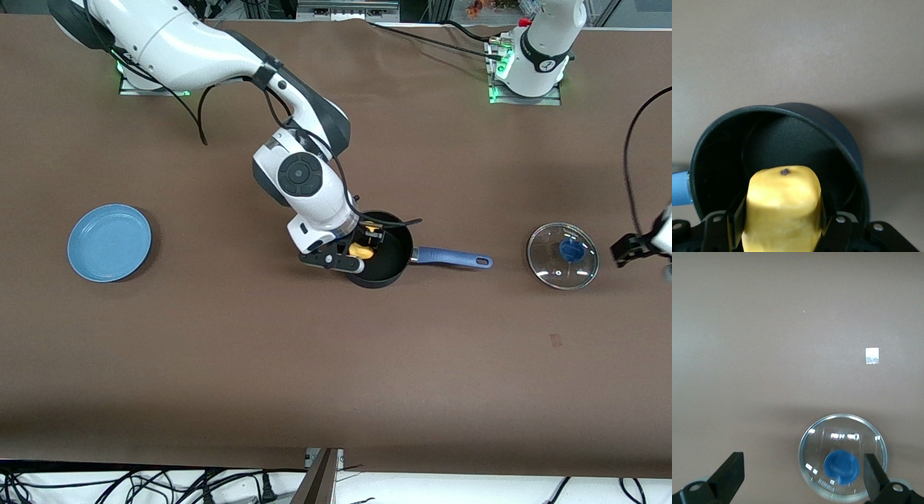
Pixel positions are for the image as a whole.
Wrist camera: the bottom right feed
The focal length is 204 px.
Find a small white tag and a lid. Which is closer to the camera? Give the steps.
Small white tag: at (872, 355), depth ~ 39.2 cm
Lid: at (841, 456), depth ~ 35.5 cm
Comparison: 35.5 < 39.2
Closer to the camera: lid
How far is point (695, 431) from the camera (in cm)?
44.2
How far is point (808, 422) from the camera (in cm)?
41.0
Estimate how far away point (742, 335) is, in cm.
42.4
